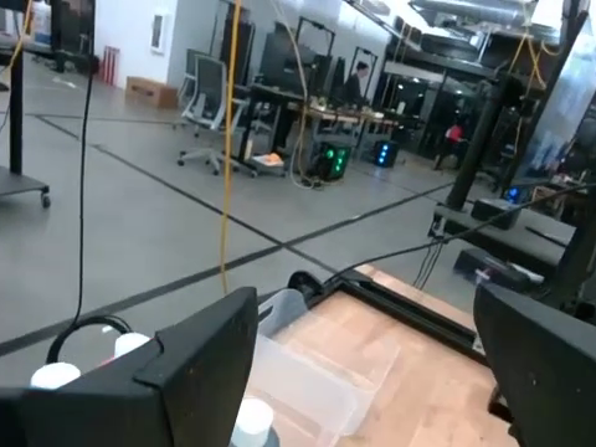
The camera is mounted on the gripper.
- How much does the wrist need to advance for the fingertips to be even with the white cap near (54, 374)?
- 4.8 inches.
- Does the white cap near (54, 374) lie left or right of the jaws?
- Left.
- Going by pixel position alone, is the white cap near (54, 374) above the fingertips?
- No.
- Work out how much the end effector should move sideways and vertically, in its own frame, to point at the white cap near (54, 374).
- Left by 7.7 inches, then down by 5.1 inches.
